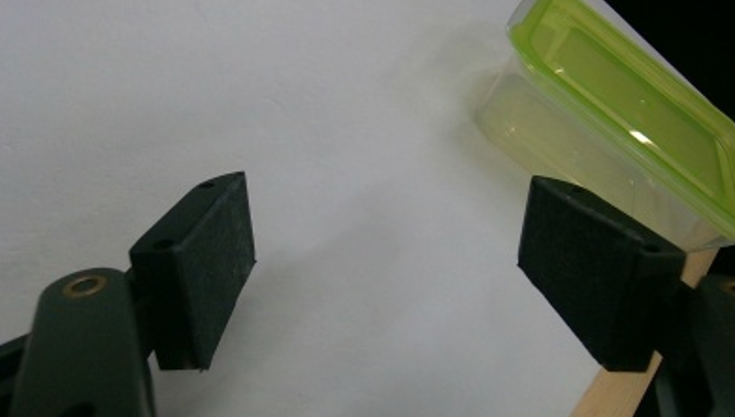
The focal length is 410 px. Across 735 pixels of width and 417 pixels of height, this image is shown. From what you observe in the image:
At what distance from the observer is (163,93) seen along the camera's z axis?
0.14 m

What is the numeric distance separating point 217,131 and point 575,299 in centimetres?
12.4

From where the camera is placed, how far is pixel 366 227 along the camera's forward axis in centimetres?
15.3

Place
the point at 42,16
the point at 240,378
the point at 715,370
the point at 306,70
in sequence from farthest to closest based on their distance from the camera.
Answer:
the point at 306,70, the point at 42,16, the point at 240,378, the point at 715,370

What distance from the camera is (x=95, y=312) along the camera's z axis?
60 mm

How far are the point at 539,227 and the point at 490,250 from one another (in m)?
0.08

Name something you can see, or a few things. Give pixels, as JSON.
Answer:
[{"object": "container", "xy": [641, 127]}]

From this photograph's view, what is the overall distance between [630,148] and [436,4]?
0.16 m

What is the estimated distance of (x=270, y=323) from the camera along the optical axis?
11.8 centimetres

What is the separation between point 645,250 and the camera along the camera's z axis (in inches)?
2.88

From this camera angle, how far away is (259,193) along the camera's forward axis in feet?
0.46

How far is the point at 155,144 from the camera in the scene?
0.13m

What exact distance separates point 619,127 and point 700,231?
6.9 cm

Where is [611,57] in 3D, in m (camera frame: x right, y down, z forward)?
(0.146, -0.090, 0.247)

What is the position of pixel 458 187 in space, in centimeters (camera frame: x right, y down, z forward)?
(4.2, -0.9, 18.8)

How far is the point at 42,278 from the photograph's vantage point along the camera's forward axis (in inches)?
3.90

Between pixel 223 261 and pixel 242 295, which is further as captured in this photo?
pixel 242 295

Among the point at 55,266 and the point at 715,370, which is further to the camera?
the point at 55,266
